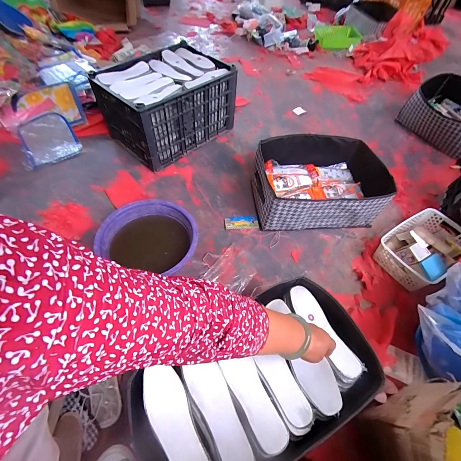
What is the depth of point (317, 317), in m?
0.58
